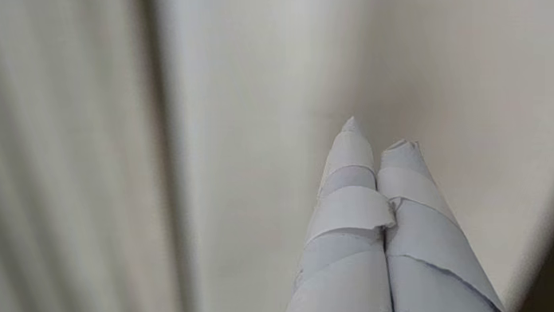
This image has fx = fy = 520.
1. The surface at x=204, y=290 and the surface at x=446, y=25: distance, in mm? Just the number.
404
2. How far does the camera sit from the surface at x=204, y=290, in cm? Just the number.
61.4
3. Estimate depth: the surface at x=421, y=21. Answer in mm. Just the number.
409
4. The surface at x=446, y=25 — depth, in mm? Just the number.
402
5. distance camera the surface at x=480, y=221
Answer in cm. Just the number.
47.5
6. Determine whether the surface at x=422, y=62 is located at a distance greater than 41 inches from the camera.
No.
